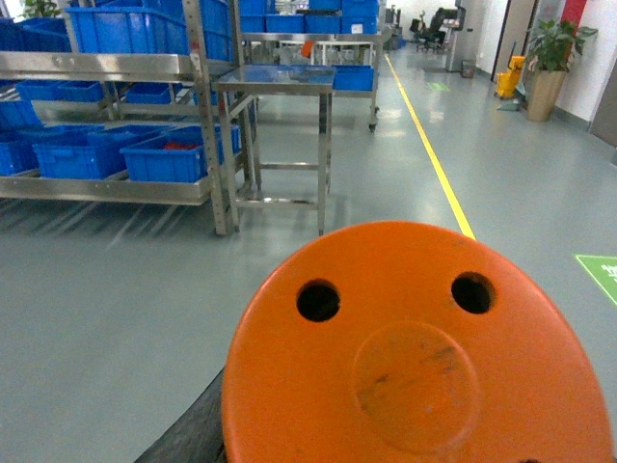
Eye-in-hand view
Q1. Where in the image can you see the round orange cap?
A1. 415,357

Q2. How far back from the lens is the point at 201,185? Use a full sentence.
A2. The scene depth at the point at 201,185 is 71.9 in.

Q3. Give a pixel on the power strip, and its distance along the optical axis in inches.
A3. I can't tell, because I don't see any power strip.

